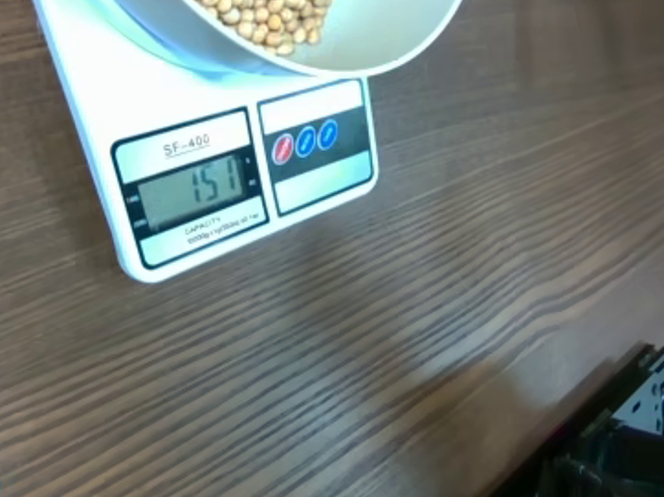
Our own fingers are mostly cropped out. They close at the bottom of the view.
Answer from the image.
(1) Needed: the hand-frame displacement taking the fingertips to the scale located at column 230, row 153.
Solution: left: 2.2 centimeters / up: 0.4 centimeters / forward: 19.2 centimeters
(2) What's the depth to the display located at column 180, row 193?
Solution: approximately 25.5 centimeters
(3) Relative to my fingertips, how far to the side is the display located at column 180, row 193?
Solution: left: 4.3 centimeters
